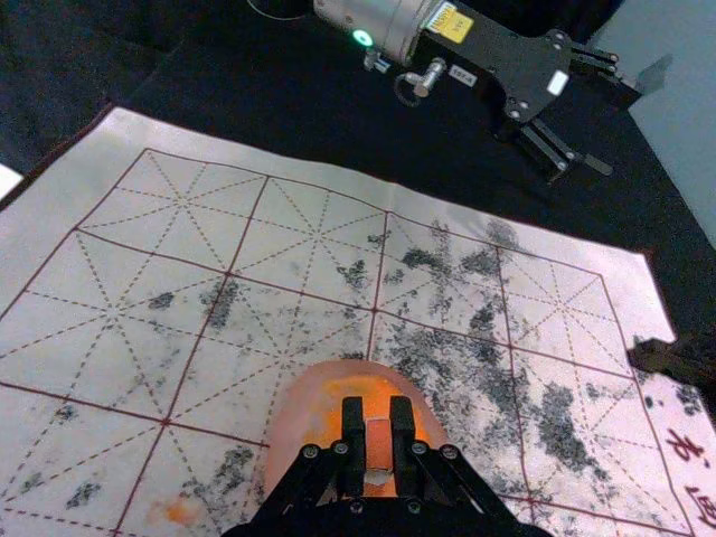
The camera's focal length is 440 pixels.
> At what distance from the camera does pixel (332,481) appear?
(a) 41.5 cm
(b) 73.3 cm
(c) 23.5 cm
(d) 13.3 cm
d
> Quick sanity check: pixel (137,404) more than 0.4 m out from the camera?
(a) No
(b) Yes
a
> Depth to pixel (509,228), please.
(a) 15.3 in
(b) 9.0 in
a
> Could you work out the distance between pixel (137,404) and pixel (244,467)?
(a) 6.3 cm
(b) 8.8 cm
a
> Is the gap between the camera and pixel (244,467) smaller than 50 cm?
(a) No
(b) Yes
b
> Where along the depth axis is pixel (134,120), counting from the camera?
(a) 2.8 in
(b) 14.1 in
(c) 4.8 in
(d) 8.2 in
b
